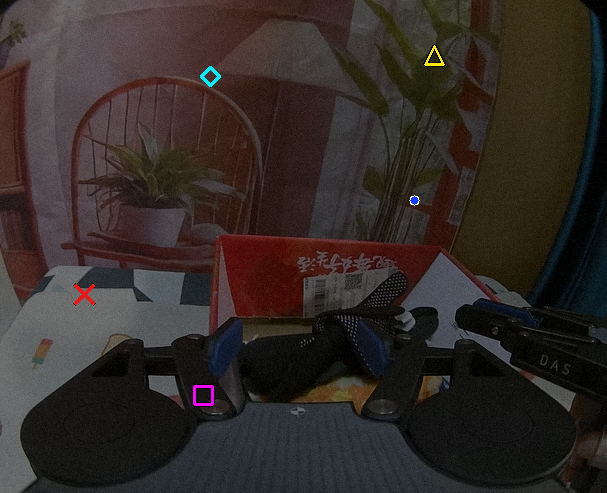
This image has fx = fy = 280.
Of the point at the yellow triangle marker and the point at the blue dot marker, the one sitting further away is the point at the blue dot marker.
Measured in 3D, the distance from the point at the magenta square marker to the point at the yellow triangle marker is 65 centimeters.
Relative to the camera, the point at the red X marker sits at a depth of 34 centimeters.
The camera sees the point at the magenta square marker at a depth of 6 centimeters.
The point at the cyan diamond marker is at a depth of 39 centimeters.
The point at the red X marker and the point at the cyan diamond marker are 41 centimeters apart.
